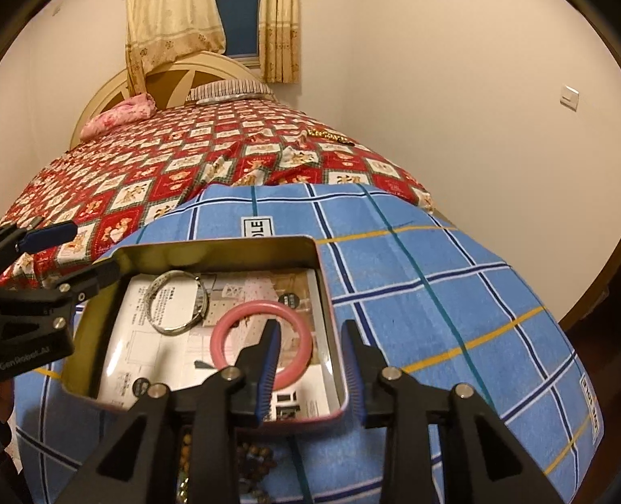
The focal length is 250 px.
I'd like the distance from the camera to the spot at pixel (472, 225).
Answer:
The spot at pixel (472, 225) sits about 110.5 cm away.
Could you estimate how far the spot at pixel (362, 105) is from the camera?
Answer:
Estimated at 174.4 cm.
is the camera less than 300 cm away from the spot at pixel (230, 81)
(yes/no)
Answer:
Yes
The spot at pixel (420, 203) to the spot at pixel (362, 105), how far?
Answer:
It comes to 170.3 cm.
